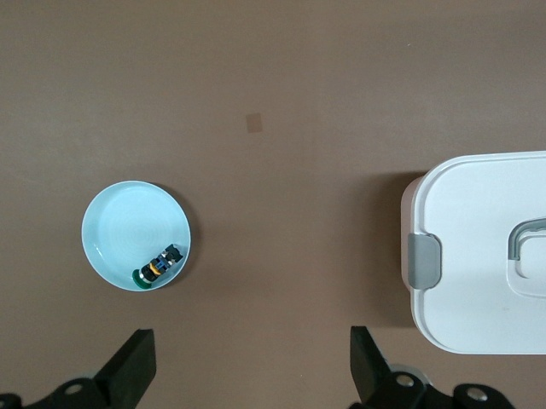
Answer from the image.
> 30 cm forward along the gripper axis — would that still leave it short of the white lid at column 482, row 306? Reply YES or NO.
NO
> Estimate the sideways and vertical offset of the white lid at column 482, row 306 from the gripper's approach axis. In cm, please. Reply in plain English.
Go 25.1 cm to the right and 7.1 cm down.
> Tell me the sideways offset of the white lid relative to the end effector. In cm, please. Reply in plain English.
Best guess: 25.1 cm to the right.
